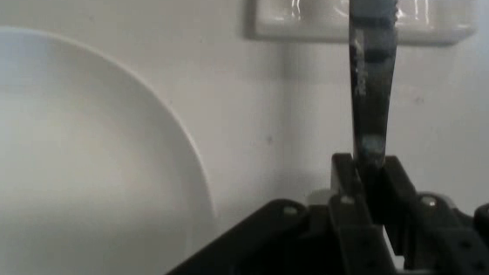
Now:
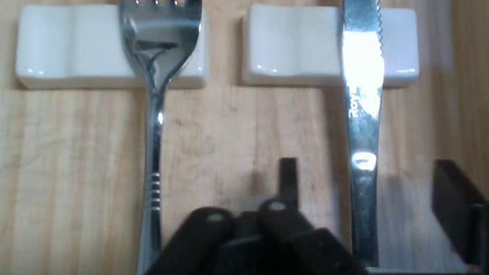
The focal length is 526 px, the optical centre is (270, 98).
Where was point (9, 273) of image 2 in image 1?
out of view
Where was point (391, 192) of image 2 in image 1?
out of view
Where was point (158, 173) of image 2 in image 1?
out of view
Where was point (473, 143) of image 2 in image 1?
out of view
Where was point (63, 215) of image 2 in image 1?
out of view
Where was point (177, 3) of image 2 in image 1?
out of view
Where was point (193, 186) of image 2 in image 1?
out of view
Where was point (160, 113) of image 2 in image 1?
out of view
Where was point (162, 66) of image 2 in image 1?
out of view
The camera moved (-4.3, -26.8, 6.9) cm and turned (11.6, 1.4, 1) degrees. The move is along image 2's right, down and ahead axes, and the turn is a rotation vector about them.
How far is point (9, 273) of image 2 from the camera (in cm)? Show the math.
Match in image 1: out of view, so can't triangulate
Depth ~ 20.8 cm
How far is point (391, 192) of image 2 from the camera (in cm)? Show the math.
Match in image 1: out of view, so can't triangulate
Depth ~ 22.9 cm
